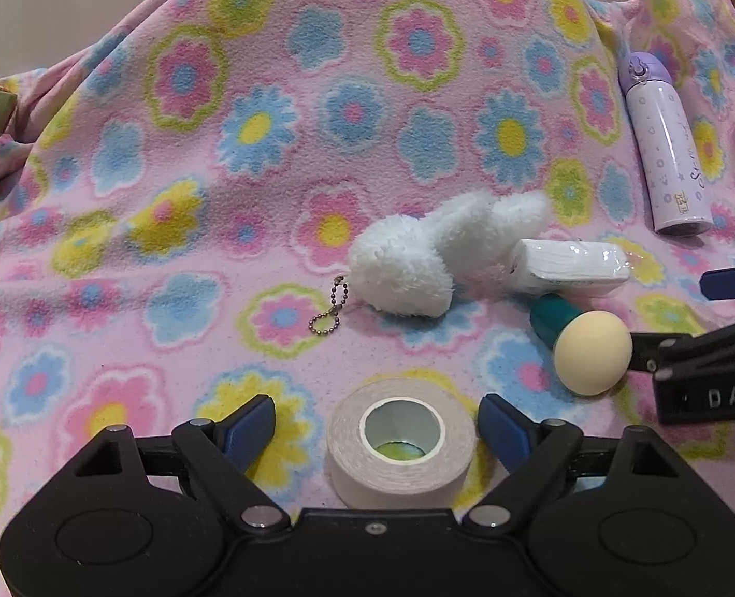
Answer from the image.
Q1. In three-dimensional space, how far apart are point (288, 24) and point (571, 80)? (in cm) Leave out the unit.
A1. 23.6

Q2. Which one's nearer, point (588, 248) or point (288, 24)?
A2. point (588, 248)

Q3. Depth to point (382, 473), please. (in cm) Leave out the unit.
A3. 10.4

